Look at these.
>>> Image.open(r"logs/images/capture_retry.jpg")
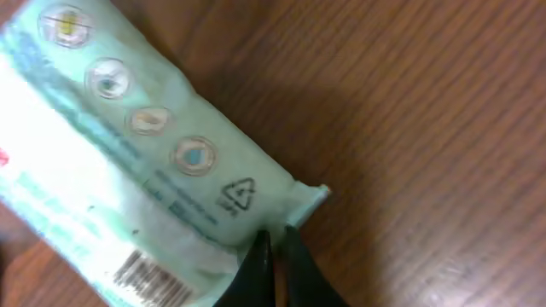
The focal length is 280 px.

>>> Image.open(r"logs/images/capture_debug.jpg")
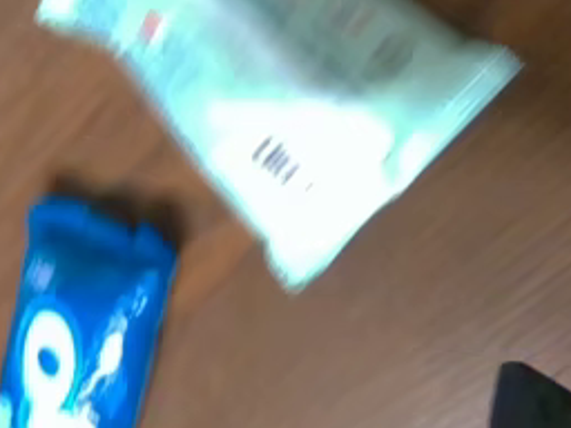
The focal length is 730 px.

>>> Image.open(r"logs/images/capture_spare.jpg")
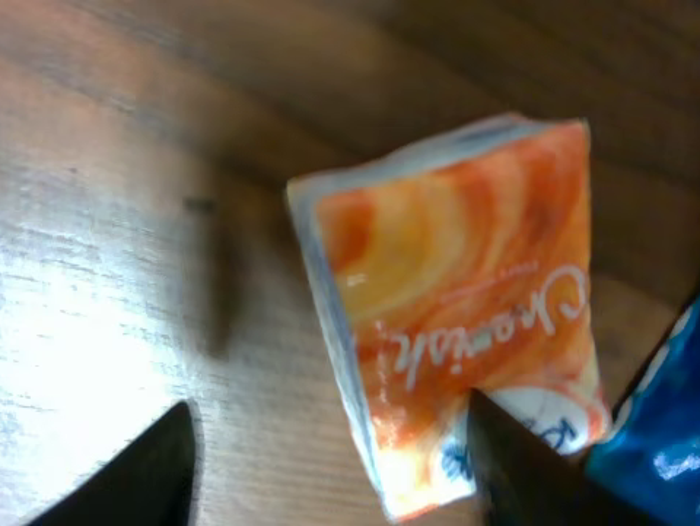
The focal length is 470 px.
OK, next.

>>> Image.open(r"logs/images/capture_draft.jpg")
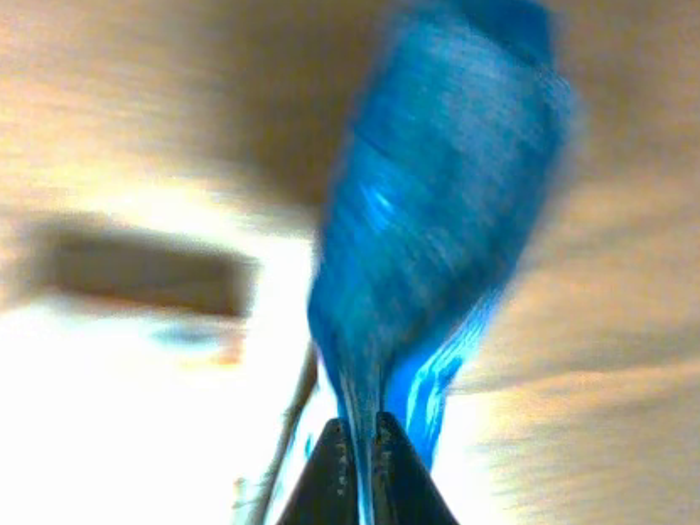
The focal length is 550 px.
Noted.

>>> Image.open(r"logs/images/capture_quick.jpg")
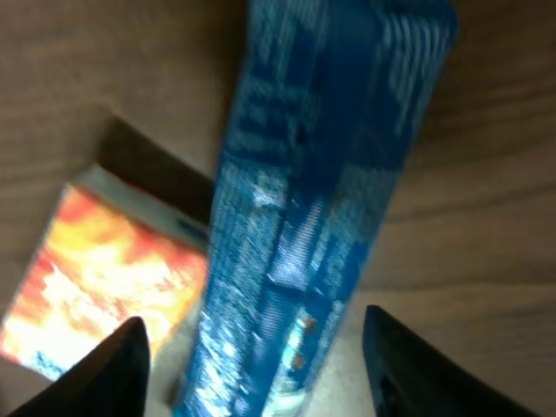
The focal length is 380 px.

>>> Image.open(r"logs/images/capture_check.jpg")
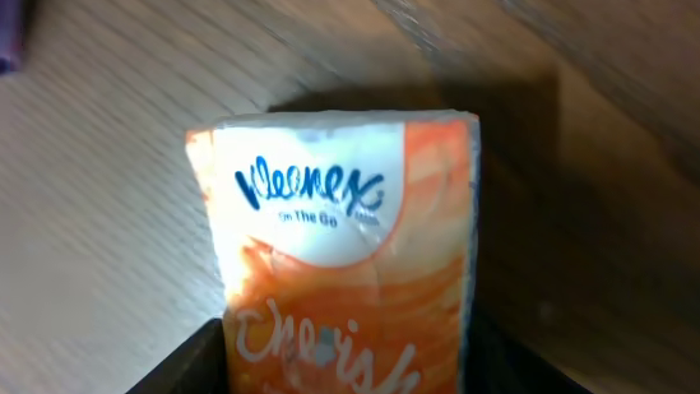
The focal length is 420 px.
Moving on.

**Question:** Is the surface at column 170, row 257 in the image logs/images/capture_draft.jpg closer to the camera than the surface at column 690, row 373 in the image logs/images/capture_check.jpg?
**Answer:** no

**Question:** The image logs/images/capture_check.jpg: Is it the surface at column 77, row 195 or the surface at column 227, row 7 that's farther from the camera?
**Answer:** surface at column 77, row 195

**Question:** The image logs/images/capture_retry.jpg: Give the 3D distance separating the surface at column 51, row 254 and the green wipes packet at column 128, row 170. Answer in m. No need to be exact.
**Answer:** 0.06

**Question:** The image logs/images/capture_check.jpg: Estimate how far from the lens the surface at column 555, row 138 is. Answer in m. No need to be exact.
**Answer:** 0.08

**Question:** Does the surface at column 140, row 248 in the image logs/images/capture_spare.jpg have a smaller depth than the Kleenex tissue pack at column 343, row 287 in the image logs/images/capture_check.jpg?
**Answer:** no

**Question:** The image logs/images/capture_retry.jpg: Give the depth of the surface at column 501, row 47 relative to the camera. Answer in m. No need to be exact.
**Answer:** 0.09

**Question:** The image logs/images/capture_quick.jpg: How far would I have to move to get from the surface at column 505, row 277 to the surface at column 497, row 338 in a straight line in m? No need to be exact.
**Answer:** 0.03

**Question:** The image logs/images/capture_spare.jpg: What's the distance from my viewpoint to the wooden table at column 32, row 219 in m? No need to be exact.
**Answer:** 0.09

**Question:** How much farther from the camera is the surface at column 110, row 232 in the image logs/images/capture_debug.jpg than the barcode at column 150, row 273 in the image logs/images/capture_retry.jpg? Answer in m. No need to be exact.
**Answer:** 0.14

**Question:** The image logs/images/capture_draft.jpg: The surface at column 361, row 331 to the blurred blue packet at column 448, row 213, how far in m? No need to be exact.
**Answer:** 0.03

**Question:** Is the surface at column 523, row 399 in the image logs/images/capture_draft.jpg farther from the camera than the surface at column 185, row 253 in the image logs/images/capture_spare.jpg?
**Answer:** yes

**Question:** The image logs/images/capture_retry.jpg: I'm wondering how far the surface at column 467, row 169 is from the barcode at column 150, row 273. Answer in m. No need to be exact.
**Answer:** 0.11

